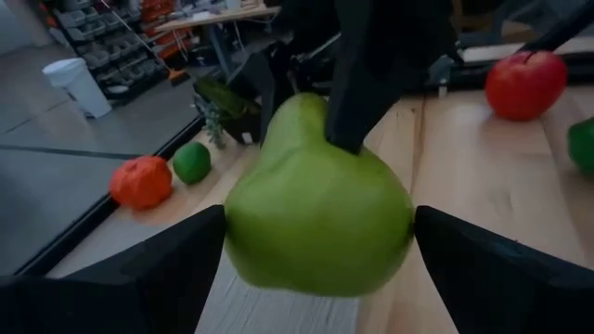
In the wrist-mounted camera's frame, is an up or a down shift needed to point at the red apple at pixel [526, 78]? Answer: Up.
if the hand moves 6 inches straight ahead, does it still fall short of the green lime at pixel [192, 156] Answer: Yep.
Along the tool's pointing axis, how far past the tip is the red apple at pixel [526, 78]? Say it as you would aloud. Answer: Ten inches.
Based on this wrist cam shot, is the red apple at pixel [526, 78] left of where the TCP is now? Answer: Nope.
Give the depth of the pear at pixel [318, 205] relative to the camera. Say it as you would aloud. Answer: Four inches.
